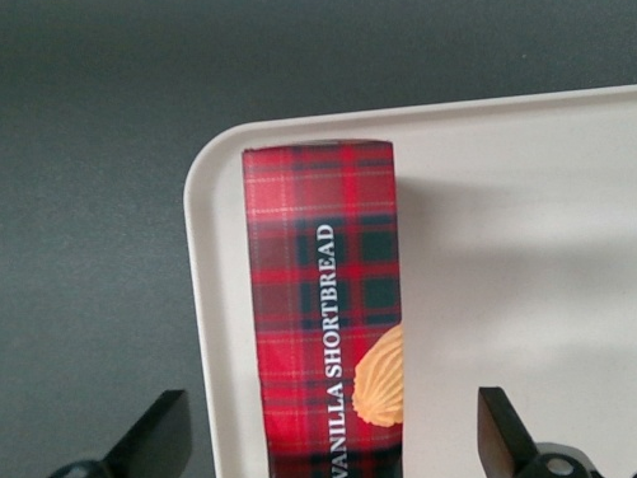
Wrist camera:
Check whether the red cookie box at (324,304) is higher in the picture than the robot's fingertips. Yes
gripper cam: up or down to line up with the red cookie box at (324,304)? Up
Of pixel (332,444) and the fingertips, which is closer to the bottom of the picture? Pixel (332,444)
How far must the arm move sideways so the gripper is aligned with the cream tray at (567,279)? 10.7 cm to the right
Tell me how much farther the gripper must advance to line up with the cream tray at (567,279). 7.2 cm
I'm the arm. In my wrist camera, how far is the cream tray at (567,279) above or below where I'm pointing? 2.0 cm up
